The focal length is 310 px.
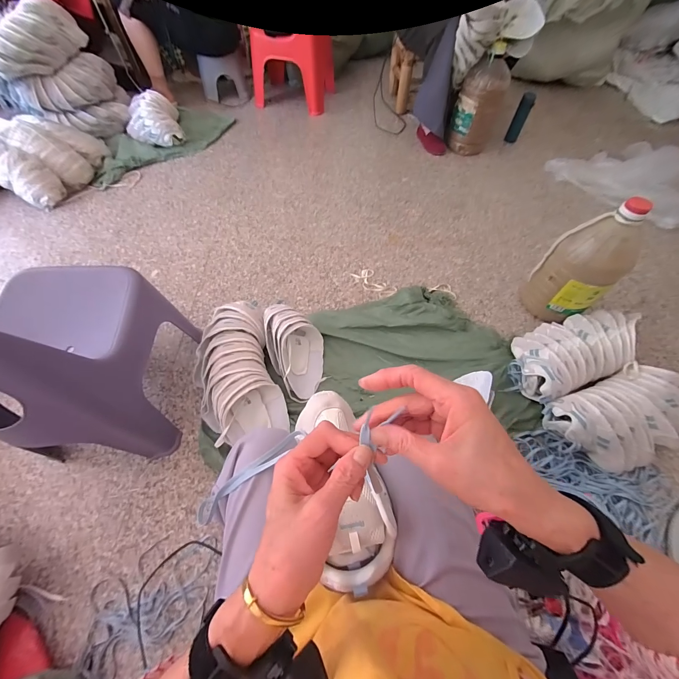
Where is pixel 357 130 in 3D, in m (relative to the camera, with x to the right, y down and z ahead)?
(0.100, -1.169, 1.728)

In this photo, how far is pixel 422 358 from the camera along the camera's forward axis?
1027 mm

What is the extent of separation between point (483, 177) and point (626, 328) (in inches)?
39.17

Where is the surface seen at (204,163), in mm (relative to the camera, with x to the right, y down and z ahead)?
(-691, -903, 1578)

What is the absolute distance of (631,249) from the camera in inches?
32.77

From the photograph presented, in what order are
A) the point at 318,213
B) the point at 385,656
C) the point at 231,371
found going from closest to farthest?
the point at 385,656, the point at 231,371, the point at 318,213

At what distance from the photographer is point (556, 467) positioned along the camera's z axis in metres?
0.868

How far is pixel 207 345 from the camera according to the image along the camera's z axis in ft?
2.885

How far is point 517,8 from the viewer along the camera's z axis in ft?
4.322

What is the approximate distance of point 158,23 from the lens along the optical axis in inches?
61.92

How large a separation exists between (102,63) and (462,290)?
219.6 centimetres

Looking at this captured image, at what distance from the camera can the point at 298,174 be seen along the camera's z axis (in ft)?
5.064

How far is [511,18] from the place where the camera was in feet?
4.418

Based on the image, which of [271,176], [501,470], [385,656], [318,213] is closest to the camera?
[501,470]

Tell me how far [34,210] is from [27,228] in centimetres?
11.8

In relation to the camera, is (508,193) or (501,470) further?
(508,193)

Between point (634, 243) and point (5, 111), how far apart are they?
9.565 feet

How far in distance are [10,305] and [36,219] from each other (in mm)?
971

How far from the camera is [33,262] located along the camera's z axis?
1.222 meters

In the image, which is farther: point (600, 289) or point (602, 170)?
point (602, 170)

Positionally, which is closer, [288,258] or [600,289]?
[600,289]

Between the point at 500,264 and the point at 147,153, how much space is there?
1.775 m

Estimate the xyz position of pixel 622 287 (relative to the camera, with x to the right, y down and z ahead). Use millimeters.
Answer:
(1161, -214, 1263)
